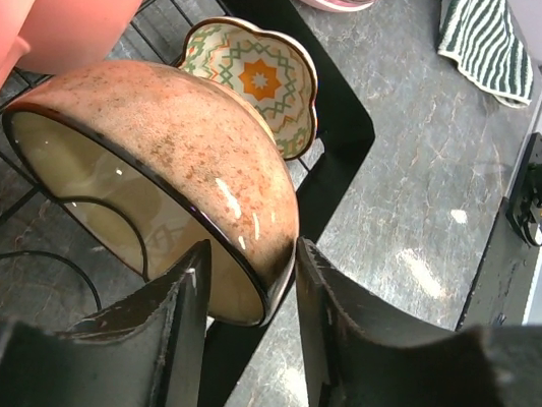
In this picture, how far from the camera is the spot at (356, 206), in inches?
14.5 in.
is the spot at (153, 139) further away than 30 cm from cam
No.
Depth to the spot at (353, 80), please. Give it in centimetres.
39.1 cm.
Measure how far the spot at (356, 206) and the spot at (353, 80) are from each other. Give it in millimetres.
124 mm.
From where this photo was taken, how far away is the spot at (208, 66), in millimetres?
260 mm.
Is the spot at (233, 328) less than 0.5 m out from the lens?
Yes.
